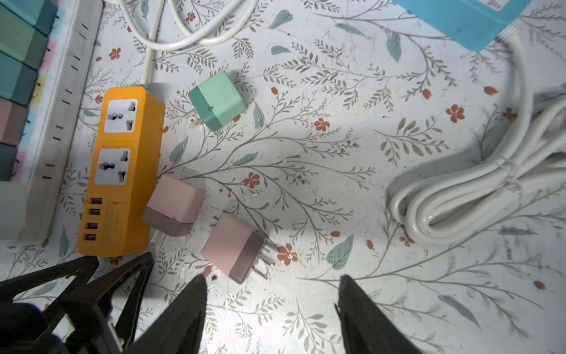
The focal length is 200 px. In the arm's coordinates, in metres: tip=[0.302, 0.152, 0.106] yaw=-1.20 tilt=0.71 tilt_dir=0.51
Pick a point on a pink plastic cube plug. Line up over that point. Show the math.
Pink plastic cube plug: pixel (233, 245)
Where the gripper would land: (286, 256)
Error right in the picture ≈ -0.045 m
Error up in the picture ≈ 0.011 m
Picture right, in the arm's axes = (cos(yaw), sin(yaw)) = (cos(-1.20), sin(-1.20)) = (0.362, -0.932)
Picture up, in the arm's axes = (-sin(yaw), cos(yaw)) = (0.932, 0.362)
Move = error right × picture right + error up × picture up = -0.045 × (0.362, -0.932) + 0.011 × (0.932, 0.362) = (-0.006, 0.046) m
New position = tip + move = (0.302, 0.152) + (-0.006, 0.046) = (0.296, 0.198) m
Length of the move = √((-0.006)² + 0.046²) = 0.046 m
Lined up to begin with (within 0.02 m)? 0.046 ≥ 0.02, so no
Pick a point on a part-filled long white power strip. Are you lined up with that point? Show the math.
Part-filled long white power strip: pixel (70, 85)
Where the gripper would land: (286, 256)
Error right in the picture ≈ -0.258 m
Error up in the picture ≈ 0.176 m
Picture right, in the arm's axes = (cos(yaw), sin(yaw)) = (cos(-1.20), sin(-1.20)) = (0.362, -0.932)
Picture up, in the arm's axes = (-sin(yaw), cos(yaw)) = (0.932, 0.362)
Move = error right × picture right + error up × picture up = -0.258 × (0.362, -0.932) + 0.176 × (0.932, 0.362) = (0.071, 0.304) m
New position = tip + move = (0.302, 0.152) + (0.071, 0.304) = (0.373, 0.456) m
Length of the move = √(0.071² + 0.304²) = 0.312 m
Lined up (within 0.02 m)? 0.312 ≥ 0.02, so no
